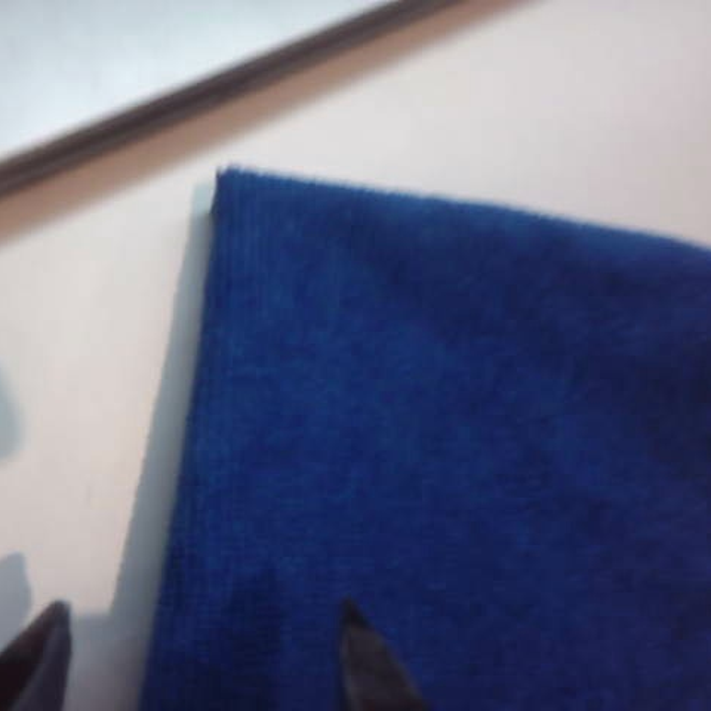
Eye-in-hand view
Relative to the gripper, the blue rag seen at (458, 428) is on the right.
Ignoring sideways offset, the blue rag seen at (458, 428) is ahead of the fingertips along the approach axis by 0.065 metres.
